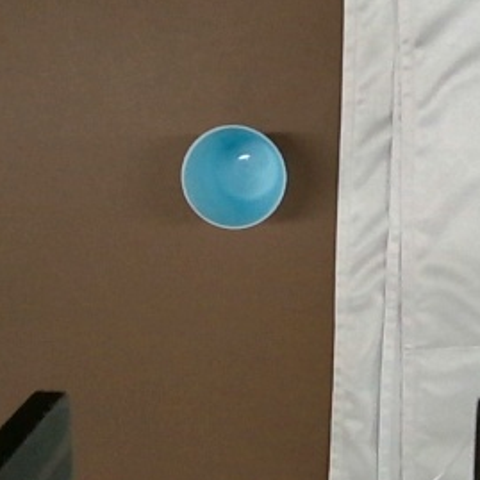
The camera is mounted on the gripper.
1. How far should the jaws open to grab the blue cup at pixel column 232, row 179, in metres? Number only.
0.085
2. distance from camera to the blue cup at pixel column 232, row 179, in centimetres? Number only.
58.7
